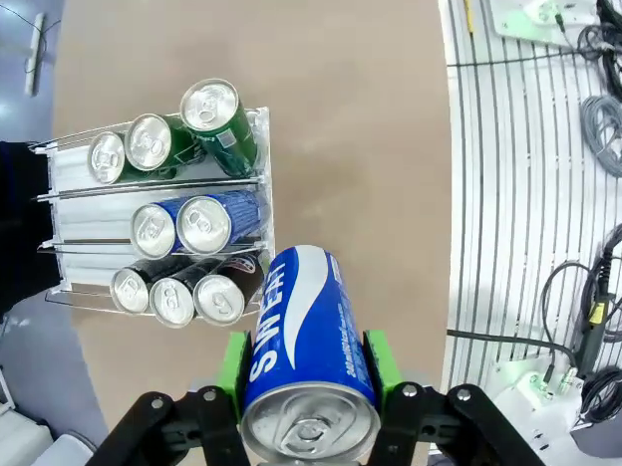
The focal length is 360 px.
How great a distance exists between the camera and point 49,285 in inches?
26.16

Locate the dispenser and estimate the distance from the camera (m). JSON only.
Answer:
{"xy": [159, 215], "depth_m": 0.306}

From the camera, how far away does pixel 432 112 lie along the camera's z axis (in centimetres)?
39.6

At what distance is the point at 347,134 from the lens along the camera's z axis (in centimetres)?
41.3

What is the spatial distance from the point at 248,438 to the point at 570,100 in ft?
2.212

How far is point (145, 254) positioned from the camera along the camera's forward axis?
31.4cm

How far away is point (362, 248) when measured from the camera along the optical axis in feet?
1.419

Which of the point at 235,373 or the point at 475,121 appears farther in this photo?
the point at 475,121

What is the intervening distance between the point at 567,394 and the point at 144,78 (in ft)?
2.863

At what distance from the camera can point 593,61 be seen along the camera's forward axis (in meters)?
0.454

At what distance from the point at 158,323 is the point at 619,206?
0.828m

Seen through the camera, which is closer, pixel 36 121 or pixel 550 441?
pixel 550 441

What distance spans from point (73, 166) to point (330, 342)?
0.518m

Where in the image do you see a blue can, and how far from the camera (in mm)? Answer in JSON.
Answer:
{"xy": [305, 353], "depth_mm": 117}

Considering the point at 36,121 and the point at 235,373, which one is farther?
the point at 36,121

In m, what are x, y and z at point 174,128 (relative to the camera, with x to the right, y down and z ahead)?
(-0.125, -0.096, 0.304)

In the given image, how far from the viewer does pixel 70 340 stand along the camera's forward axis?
1597 millimetres

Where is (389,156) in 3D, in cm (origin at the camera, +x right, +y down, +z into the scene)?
(9.2, -9.0, 41.1)

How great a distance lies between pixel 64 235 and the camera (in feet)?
1.576
